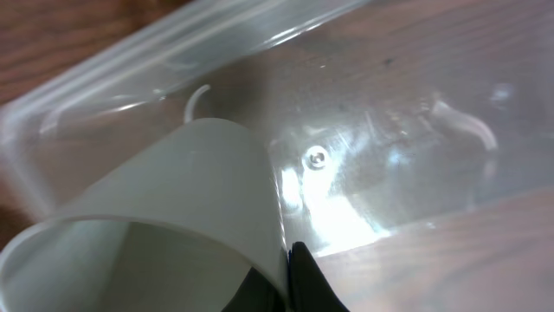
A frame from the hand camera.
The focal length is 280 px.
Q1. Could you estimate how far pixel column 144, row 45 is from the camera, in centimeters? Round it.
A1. 17 centimeters.

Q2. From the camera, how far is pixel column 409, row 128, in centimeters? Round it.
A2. 18 centimeters.

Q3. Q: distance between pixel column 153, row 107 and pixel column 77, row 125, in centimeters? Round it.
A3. 6 centimeters.

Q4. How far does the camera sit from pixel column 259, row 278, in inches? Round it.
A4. 3 inches.

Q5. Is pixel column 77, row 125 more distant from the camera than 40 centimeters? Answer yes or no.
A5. No.

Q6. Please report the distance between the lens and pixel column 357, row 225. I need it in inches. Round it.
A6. 8 inches.

